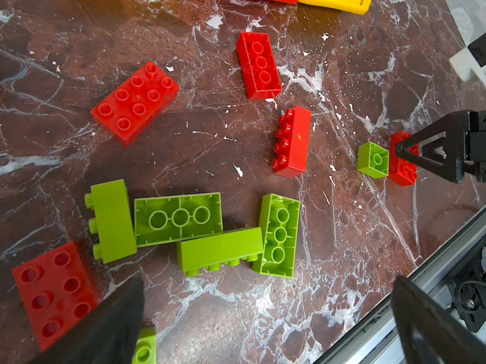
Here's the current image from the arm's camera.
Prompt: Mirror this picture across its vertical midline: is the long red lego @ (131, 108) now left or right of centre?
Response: right

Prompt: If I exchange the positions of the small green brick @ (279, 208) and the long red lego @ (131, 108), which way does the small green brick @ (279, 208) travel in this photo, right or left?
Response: left

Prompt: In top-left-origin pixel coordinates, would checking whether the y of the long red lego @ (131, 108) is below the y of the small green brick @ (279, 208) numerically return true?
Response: yes

